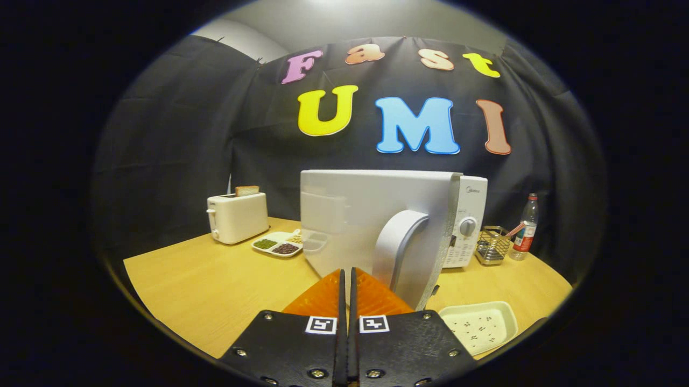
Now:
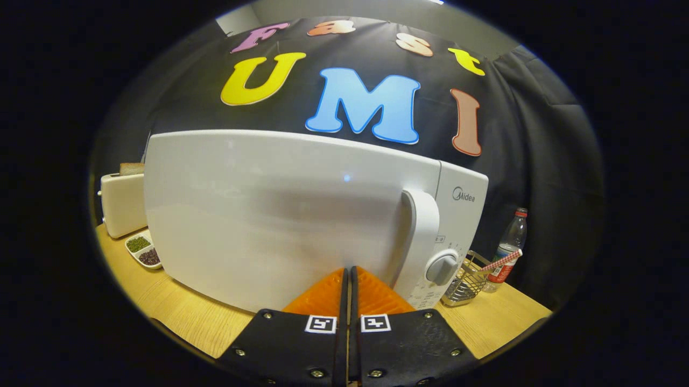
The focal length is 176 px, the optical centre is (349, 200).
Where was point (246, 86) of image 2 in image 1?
[320, 118]
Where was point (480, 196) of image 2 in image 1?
[483, 190]
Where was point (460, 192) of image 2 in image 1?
[470, 188]
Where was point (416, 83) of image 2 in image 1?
[449, 102]
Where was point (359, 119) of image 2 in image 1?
[414, 139]
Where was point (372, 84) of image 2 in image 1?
[417, 109]
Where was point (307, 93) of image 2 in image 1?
[371, 122]
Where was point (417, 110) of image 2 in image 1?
[455, 125]
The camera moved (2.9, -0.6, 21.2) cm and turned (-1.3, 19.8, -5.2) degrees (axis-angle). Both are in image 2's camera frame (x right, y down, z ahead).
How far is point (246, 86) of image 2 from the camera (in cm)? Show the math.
In image 1: (320, 118)
Lens distortion: too large to triangulate
Depth ≈ 40.2 cm
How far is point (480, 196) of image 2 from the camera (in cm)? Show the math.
In image 1: (483, 190)
Lens distortion: too large to triangulate
Depth ≈ 13.0 cm
